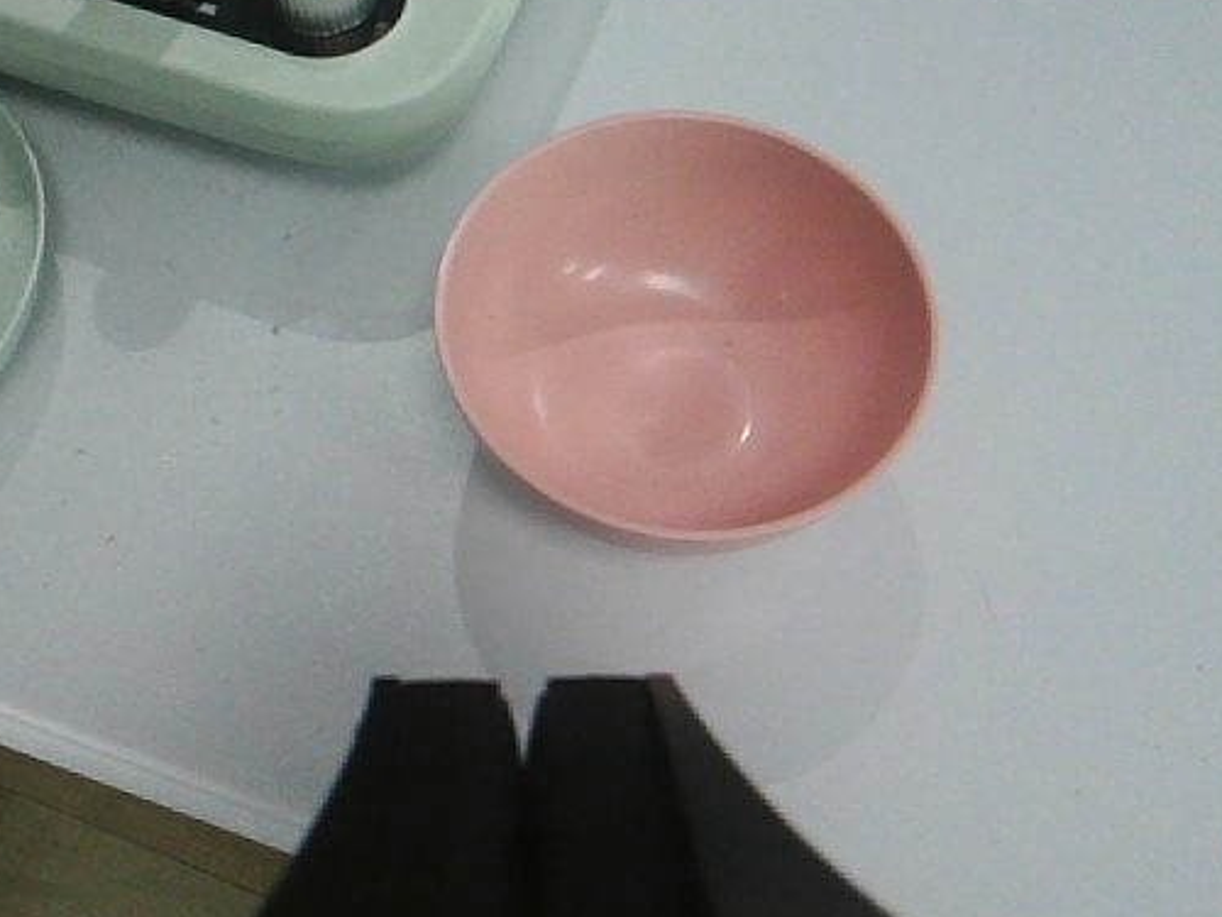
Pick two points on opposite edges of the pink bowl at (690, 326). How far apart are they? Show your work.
Actual size ≈ 13.5 cm
Edges: (438, 327), (934, 327)
Size in pixels = 934 - 438 = 496 px
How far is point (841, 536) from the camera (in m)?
0.358
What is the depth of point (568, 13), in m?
0.449
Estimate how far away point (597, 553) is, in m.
0.356
